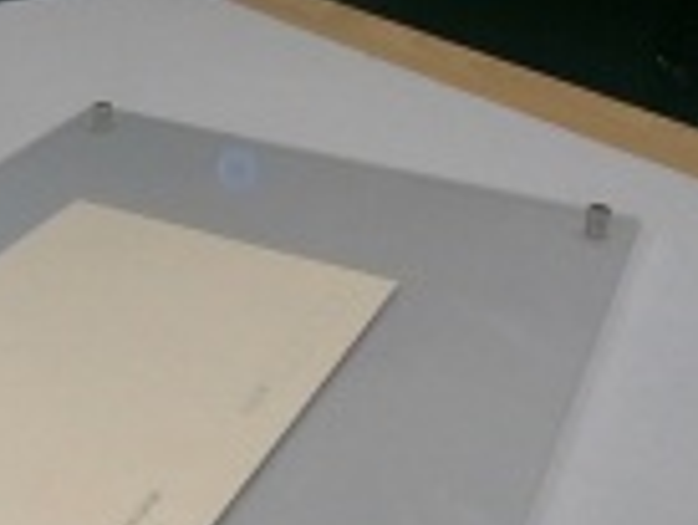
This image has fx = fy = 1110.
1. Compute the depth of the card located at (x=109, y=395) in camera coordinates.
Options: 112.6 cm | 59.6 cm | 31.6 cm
31.6 cm
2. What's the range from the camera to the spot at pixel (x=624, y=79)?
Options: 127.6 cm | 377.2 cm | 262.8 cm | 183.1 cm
183.1 cm
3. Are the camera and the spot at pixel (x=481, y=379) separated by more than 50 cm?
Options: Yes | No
No
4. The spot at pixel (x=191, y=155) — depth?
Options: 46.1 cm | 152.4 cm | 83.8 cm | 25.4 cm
46.1 cm
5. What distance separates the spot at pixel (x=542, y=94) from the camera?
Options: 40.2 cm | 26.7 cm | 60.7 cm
60.7 cm
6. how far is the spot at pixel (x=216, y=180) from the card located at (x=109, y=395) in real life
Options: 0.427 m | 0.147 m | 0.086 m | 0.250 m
0.147 m
